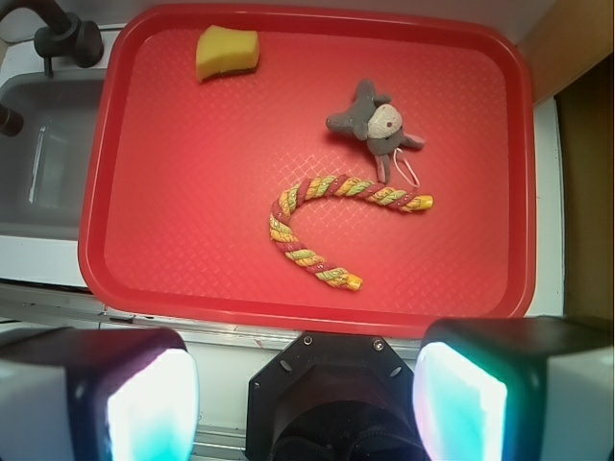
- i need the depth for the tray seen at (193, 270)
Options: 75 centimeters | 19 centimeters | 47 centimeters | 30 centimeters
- 30 centimeters
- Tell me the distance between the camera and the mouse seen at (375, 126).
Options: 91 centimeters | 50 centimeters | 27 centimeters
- 27 centimeters
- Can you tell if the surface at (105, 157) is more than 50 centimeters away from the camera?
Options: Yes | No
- No
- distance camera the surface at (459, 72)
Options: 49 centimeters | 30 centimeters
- 30 centimeters
